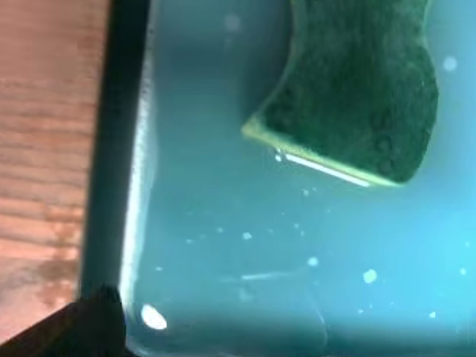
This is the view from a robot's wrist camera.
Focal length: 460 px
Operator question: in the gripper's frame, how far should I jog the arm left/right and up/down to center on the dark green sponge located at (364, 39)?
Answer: right: 2.4cm / up: 3.4cm
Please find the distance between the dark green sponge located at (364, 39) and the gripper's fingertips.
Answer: around 11.4cm
